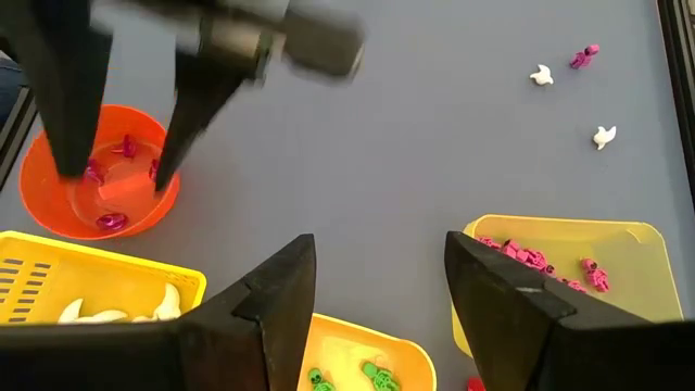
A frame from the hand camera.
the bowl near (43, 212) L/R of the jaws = Left.
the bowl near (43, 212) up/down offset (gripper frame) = 5.6 cm down.
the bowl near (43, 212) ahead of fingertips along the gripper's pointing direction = 16.1 cm.
